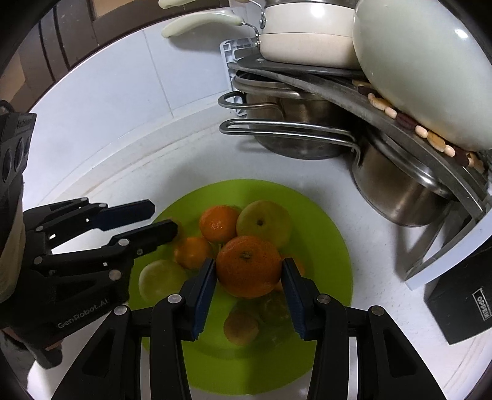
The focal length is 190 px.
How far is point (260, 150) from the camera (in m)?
0.29
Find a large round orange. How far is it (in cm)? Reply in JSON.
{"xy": [248, 263], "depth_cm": 10.3}
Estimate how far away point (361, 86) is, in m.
0.12
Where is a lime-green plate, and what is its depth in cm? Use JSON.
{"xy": [223, 367], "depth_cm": 11.5}
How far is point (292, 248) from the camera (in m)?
0.18
